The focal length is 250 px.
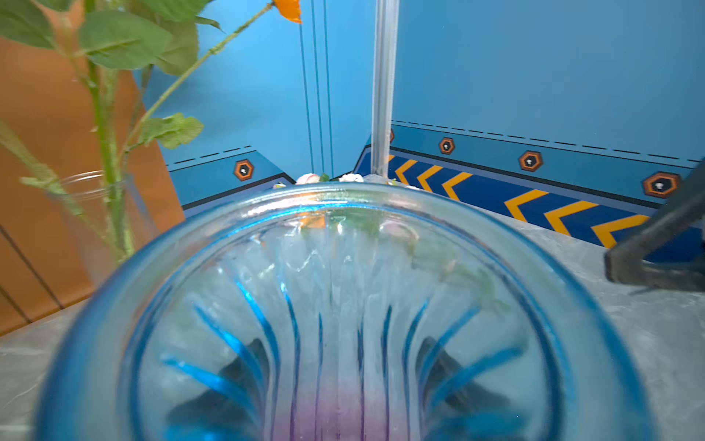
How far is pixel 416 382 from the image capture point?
0.260 ft

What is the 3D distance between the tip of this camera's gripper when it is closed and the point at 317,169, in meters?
0.625

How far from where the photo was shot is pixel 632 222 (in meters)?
0.478

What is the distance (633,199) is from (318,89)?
2.237 feet

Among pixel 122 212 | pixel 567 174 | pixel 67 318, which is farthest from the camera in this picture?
pixel 567 174

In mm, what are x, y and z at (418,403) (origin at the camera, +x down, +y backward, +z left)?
(46, -65, -20)

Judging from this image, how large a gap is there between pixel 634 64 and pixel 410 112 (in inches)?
16.95

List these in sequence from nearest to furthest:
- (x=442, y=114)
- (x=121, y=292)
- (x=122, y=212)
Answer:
(x=121, y=292) < (x=122, y=212) < (x=442, y=114)

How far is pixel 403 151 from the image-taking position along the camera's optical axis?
79.0cm

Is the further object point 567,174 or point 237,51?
point 567,174

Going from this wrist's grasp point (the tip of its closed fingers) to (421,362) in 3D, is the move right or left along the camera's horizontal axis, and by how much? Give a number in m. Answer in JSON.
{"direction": "right", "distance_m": 0.027}

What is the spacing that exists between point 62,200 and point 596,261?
742mm

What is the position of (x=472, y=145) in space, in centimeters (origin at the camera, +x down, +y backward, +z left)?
(-17.0, -63.8, -33.2)

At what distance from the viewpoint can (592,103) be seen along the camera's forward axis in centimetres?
46.6

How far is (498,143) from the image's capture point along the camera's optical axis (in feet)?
1.953

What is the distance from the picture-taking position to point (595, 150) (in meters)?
0.482

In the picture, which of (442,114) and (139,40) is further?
(442,114)

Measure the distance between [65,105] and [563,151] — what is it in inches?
33.84

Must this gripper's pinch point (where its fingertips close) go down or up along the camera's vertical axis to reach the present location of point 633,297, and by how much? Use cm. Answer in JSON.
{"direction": "down", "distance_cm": 6.3}

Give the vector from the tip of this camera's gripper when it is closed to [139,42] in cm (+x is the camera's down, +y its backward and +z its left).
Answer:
(-16.2, -7.6, 14.0)

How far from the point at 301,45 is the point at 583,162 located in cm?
63.4

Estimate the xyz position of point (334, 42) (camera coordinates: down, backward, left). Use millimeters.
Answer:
(-394, -602, 21)

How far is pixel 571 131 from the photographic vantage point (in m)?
0.498

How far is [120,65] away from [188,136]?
117 millimetres

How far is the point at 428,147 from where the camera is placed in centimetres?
72.4

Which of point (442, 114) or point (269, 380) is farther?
point (442, 114)

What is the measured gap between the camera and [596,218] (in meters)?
0.514
